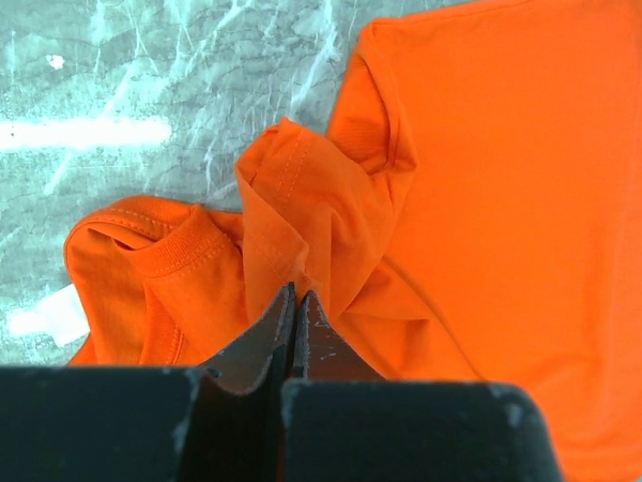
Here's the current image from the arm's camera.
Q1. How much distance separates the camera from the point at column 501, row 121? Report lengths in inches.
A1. 11.2

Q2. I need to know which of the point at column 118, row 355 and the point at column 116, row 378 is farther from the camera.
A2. point at column 118, row 355

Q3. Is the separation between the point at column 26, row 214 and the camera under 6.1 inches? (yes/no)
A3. No.

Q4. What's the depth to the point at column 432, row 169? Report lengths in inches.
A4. 10.9

